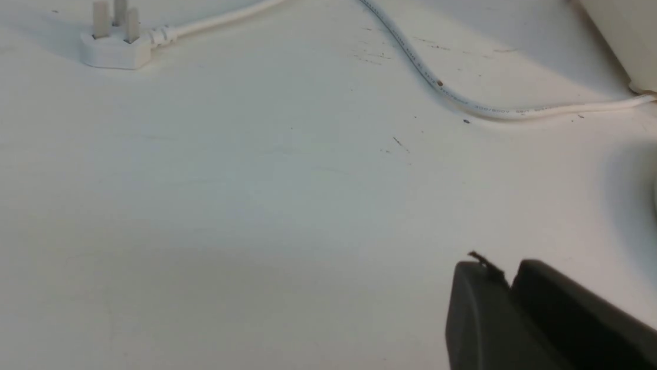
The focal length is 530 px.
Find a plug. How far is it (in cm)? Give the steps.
Pixel: (117, 45)
Edge pixels: (102, 67), (138, 14)
Size in the image = √((138 − 102)² + (67 − 14)²) = 64 px
Real size ≈ 3.4 cm
Distance from the camera = focal length × real size ÷ size in the image = 530 × 3.4 ÷ 64 = 28.2 cm
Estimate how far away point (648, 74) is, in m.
0.407
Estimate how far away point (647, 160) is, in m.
0.366
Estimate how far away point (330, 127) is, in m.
0.297
